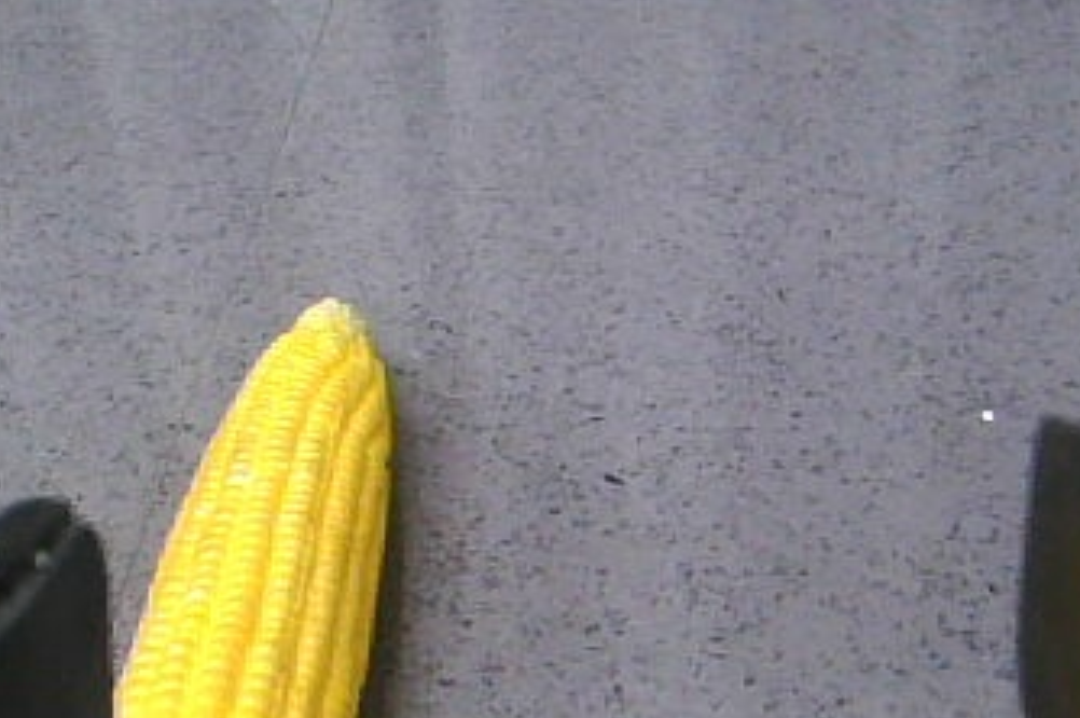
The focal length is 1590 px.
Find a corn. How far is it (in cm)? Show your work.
Location: (247, 664)
Edges: (154, 587), (370, 628)
Span in pixels = sqrt((370 - 154)**2 + (628 - 587)**2) = 220 px
True span ~ 4.8 cm
Depth = focal length * true span / span in pixels = 1590 * 4.8 / 220 = 34.7 cm
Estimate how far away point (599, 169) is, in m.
0.570
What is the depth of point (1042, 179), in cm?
54.9
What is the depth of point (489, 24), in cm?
67.5
